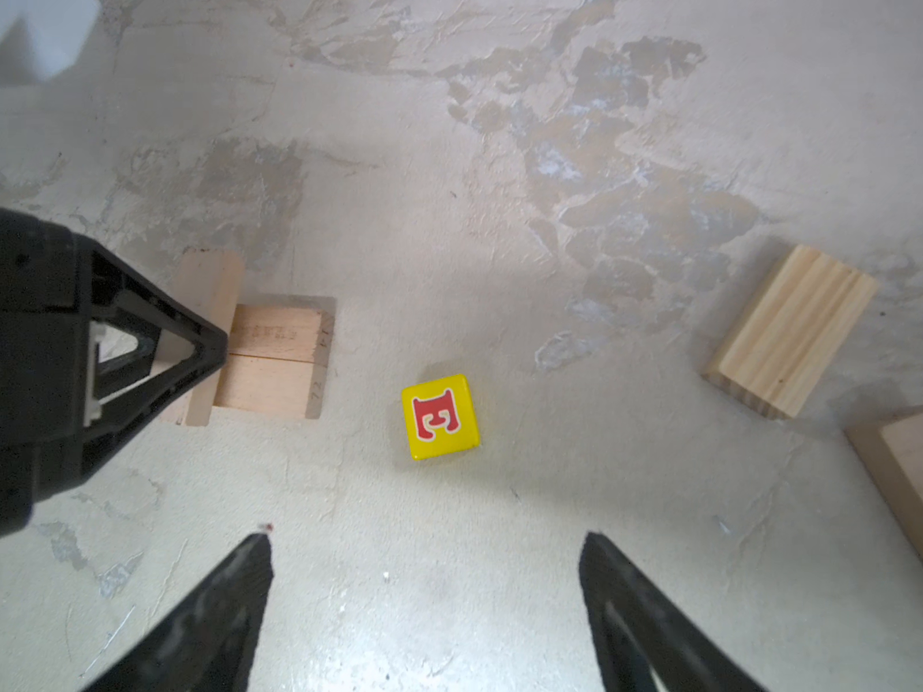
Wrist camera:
> Which side of the red letter would I tap, left or right as seen in the image, to move it farther from the grained pine block @ 789,329?
[A] right
[B] left
A
> If this photo were turned upside down, would the red letter show up to the left or right of the grained pine block @ 789,329?
[A] right
[B] left
A
